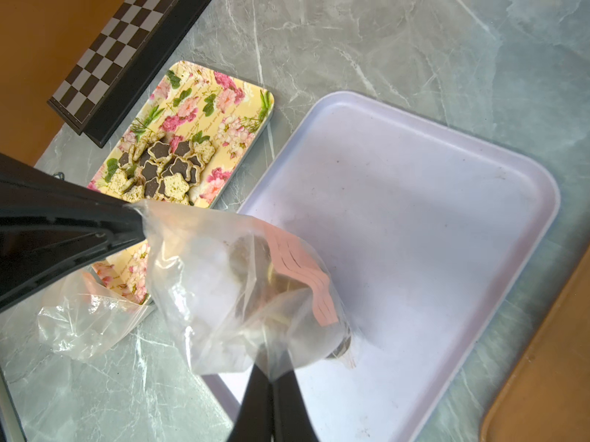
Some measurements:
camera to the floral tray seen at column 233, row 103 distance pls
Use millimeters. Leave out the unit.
331
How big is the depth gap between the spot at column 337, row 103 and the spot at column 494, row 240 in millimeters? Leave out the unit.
75
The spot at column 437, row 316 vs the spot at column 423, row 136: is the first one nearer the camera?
Yes.
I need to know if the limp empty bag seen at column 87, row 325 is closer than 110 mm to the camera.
No.
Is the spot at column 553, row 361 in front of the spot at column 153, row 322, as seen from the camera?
Yes.
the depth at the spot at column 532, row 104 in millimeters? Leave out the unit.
239
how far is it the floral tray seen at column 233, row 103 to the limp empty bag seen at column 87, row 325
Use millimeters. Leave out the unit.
294
